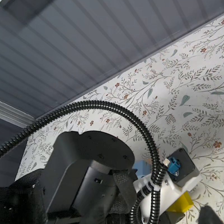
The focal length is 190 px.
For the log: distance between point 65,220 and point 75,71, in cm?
approx. 61.9cm

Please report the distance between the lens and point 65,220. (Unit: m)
approx. 0.174m

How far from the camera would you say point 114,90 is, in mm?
approx. 650mm

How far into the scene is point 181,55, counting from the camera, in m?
approx. 0.504m

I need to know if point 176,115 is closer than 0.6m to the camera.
yes

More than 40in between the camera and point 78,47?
no

